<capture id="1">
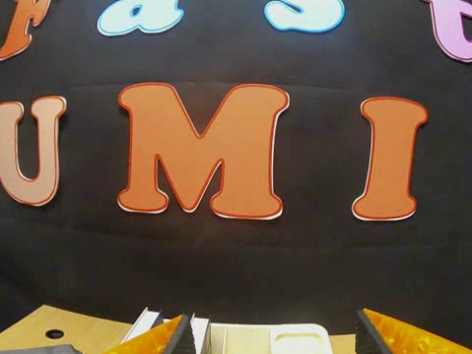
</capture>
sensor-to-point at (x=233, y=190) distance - 635 millimeters
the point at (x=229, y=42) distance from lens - 616 millimeters
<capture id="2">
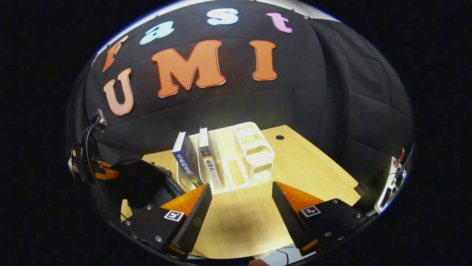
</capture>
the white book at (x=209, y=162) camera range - 348 millimeters
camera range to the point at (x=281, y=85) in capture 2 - 614 millimeters
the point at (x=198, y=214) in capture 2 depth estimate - 82 millimeters
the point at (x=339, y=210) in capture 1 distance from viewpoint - 633 millimeters
